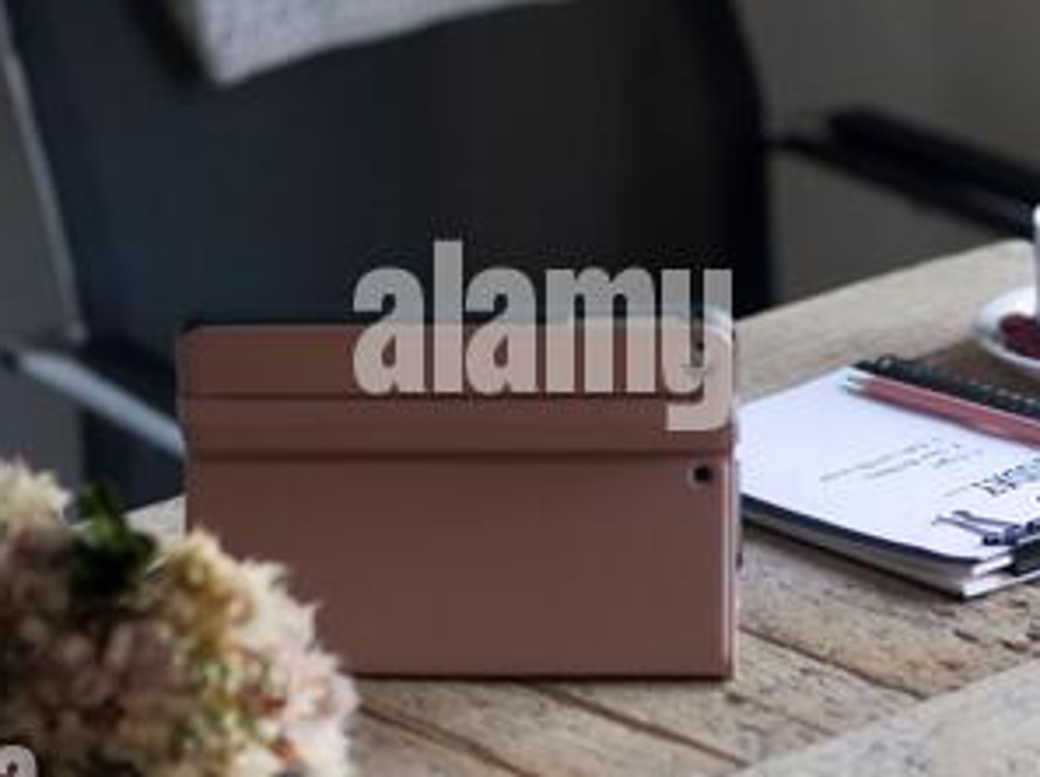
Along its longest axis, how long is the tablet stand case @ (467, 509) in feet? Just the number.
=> 0.8
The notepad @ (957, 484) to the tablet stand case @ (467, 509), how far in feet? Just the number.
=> 0.9
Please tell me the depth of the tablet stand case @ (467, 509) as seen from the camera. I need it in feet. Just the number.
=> 6.8
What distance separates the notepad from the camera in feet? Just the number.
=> 7.4
